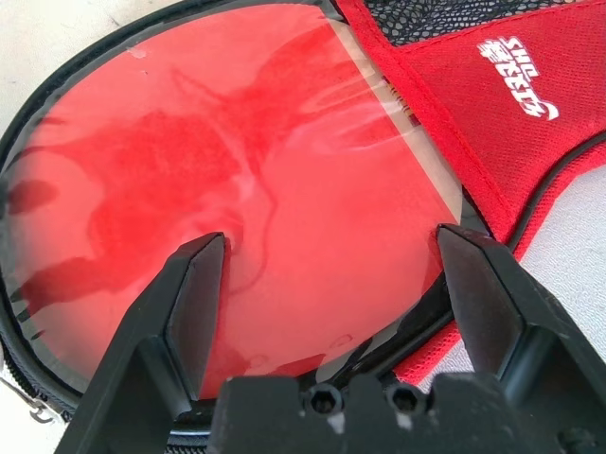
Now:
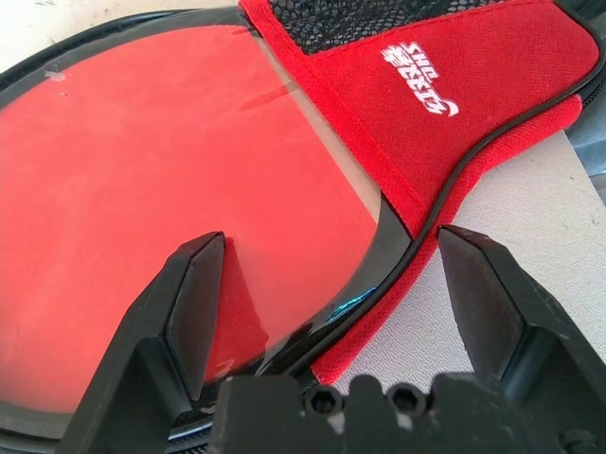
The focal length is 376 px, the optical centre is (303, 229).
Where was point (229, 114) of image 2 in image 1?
[300, 103]
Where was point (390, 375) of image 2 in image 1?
hidden
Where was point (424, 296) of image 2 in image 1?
hidden
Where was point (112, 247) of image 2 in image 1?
[184, 234]
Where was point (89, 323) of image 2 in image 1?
hidden
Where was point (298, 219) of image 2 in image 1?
[373, 217]
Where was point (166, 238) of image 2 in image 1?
[238, 229]
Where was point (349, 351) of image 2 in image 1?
[427, 355]
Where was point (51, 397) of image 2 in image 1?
hidden
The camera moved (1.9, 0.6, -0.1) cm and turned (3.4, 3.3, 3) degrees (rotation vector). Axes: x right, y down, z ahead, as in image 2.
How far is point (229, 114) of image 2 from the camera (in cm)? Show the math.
Same point in image 1: (300, 103)
Lens distortion: small
Without the rotation = (300, 103) rotated by (-3.4, -3.3, -3) degrees = (273, 128)
Parallax in x = 273 − 229 = 44 px
Pixels from centre = 273 − 303 = -30 px
Depth = (focal length × move right − pixels from centre × move ahead) ÷ parallax = (376 × 1.9 − (-30) × (-0.1)) ÷ 44 = (714.4 − 3) ÷ 44 = 711.4 ÷ 44 = 16.2 cm
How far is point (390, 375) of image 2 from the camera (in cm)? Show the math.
Same point in image 1: hidden, so can't triangulate
Depth ≈ 11.9 cm
